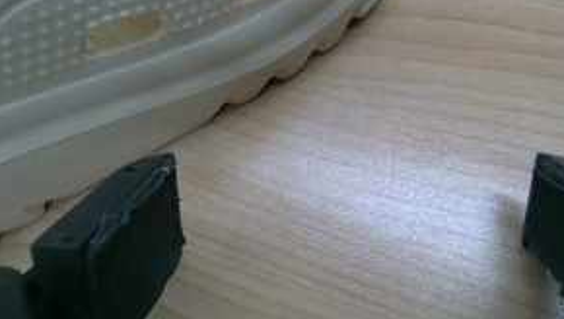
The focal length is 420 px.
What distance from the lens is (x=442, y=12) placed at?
129mm

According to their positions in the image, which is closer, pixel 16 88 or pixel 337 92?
pixel 16 88

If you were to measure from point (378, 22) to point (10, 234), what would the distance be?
0.127 m

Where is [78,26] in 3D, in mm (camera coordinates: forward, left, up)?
(91, 43, 28)

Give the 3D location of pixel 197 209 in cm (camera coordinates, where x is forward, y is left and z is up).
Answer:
(12.0, 2.3, -1.4)

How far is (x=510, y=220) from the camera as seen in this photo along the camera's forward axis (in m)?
0.102

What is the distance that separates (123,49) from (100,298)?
0.192 feet

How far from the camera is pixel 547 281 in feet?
0.312

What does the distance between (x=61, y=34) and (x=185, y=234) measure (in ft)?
0.188

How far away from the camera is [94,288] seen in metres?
0.063

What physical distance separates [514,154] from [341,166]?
0.046 metres

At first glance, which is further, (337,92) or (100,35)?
(337,92)

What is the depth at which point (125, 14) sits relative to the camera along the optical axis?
94 millimetres

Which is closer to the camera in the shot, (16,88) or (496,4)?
(16,88)

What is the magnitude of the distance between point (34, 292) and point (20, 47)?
0.052 metres

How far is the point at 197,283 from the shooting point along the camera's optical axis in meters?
0.112

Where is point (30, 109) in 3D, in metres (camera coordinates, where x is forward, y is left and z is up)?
(0.099, 0.056, 0.011)

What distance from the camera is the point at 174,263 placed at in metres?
0.090

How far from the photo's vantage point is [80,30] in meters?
0.092

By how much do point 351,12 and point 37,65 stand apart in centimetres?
8.2

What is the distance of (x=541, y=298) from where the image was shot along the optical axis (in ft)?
0.308
